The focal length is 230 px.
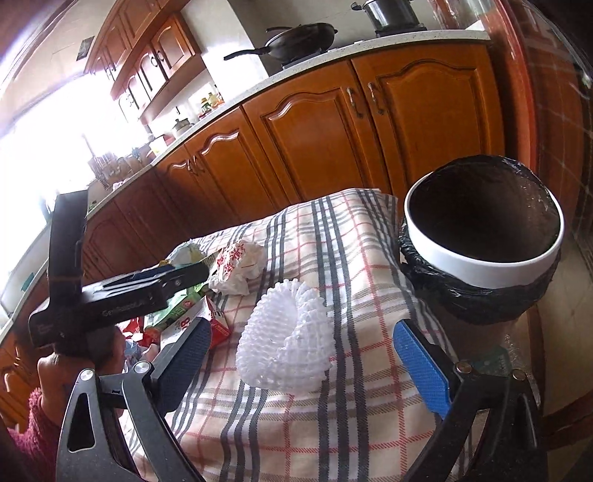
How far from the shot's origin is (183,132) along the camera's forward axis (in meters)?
1.38

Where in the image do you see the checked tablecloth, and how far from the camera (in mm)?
[334,426], 119 mm

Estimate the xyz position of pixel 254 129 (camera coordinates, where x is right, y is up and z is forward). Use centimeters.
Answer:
(-18.9, 49.7, 80.5)

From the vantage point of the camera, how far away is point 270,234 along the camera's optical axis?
350 millimetres

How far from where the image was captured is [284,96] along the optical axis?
0.66 meters

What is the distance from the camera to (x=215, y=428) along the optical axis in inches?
5.50

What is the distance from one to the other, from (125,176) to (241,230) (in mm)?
1577

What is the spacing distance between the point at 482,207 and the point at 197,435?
446mm

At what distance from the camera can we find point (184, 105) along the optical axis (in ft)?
4.47

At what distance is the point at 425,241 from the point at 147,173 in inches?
61.78

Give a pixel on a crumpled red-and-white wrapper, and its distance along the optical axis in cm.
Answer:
(237, 267), 24.9 cm

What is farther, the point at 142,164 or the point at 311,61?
the point at 142,164

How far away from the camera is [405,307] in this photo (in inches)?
6.59

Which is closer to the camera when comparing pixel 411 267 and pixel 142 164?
pixel 411 267

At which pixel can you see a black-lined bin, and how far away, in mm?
[482,267], 142 mm

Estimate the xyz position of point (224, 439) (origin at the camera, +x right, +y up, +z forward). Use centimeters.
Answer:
(-6.2, -14.9, 13.0)

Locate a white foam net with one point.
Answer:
[285, 341]

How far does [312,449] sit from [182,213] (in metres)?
1.58

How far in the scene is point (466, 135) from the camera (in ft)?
1.73

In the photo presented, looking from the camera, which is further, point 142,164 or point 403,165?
point 142,164

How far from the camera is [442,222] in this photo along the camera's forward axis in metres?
0.28
